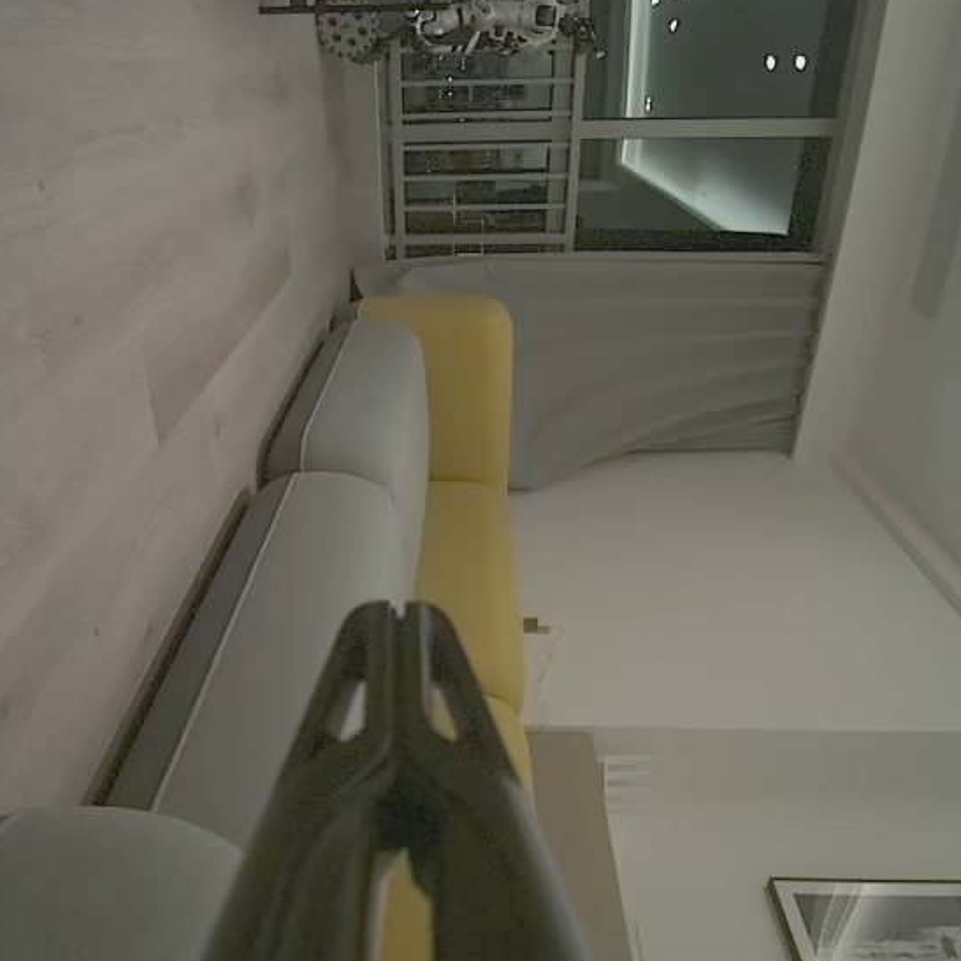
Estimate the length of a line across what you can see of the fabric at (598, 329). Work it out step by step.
True size ≈ 93.2 cm
Endpoints: (596, 253), (602, 458)
Size in pixels = √((602 - 596)² + (458 - 253)²) = 205 px
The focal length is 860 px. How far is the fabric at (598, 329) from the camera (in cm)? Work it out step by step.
Depth = focal length × true size / size in pixels = 860 × 93.2 / 205 = 391.0 cm
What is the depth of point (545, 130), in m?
3.842
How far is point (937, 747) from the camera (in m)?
2.622
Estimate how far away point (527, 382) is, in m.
3.913
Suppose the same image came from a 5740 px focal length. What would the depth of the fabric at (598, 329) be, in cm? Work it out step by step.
Depth = focal length × true size / size in pixels = 5740 × 93.2 / 205 = 2609.6 cm
